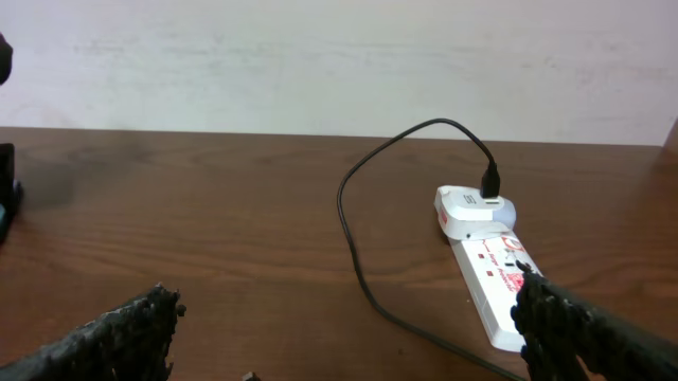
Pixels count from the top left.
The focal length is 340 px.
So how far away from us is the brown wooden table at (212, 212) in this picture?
Estimated at 41.1 centimeters.
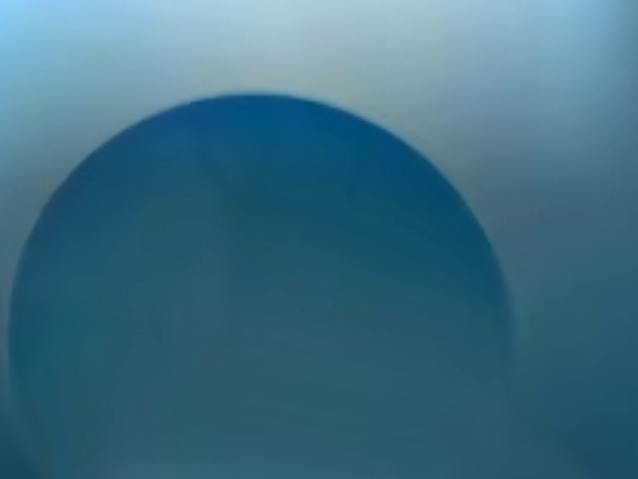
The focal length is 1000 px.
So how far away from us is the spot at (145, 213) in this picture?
Estimated at 8.4 centimeters.
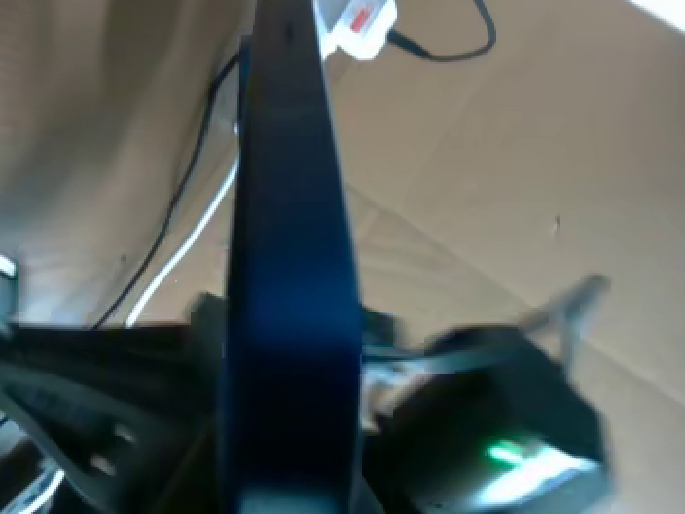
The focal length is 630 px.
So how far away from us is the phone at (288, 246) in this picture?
Estimated at 6.1 centimeters.
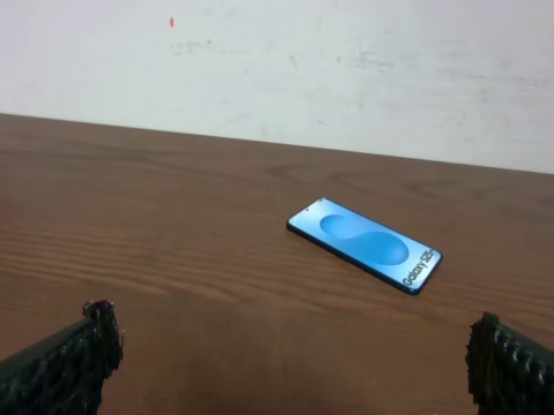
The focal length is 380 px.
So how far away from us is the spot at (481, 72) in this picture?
Estimated at 51.8 centimeters.
